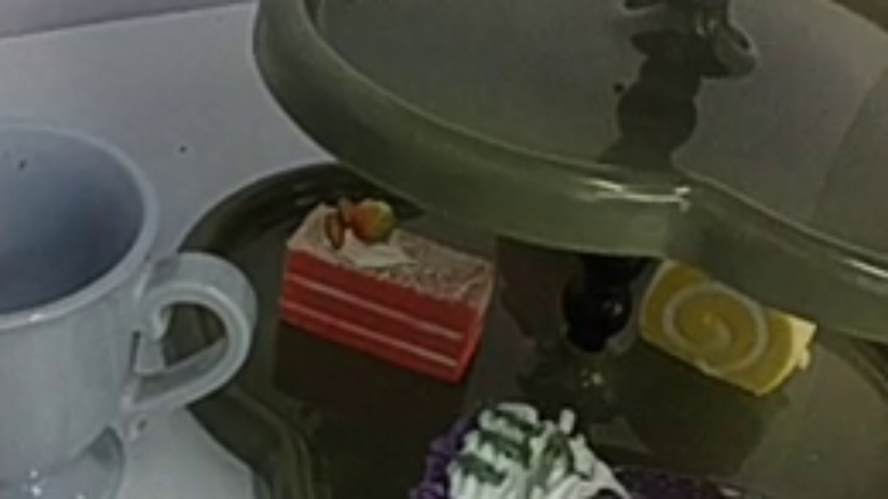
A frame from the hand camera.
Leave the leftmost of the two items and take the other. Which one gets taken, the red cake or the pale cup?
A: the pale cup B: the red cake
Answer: B
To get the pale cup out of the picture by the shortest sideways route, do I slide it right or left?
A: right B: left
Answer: B
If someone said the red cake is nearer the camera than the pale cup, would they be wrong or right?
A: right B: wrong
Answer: B
